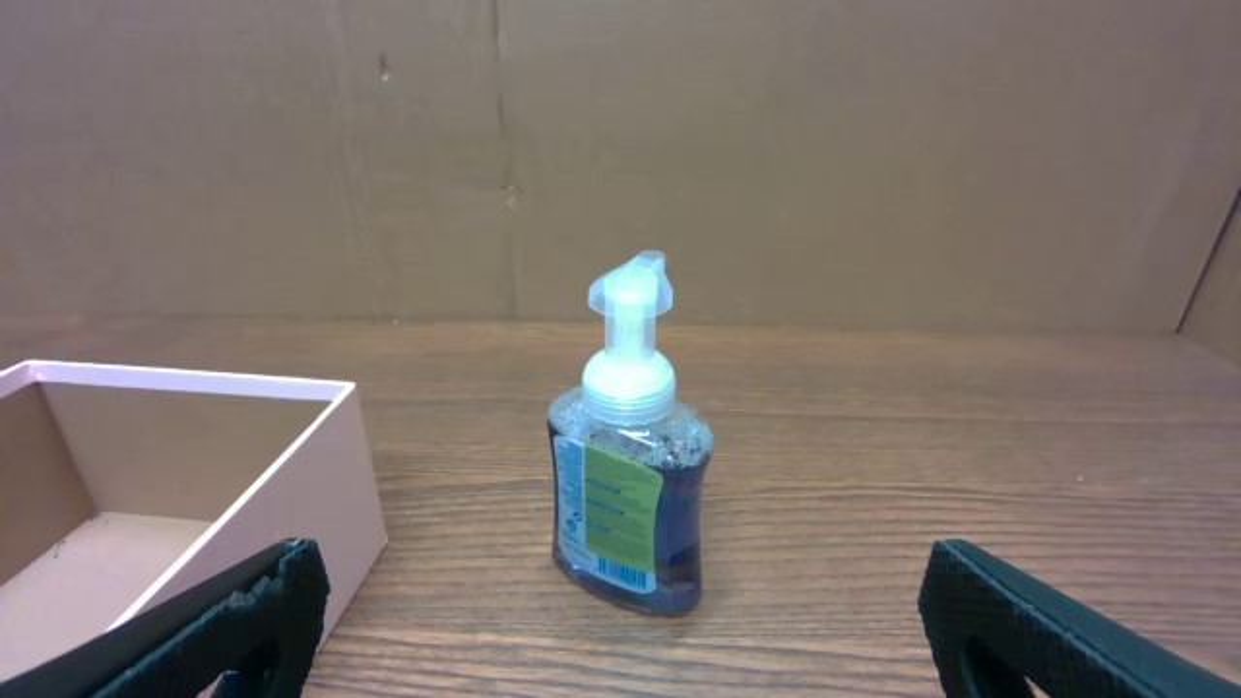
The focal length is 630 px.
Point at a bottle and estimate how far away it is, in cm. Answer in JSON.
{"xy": [631, 439], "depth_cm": 27.6}
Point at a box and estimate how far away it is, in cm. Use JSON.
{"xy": [175, 466], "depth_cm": 34.8}
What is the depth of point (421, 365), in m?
0.55
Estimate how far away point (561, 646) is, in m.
0.30
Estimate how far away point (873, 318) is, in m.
0.63
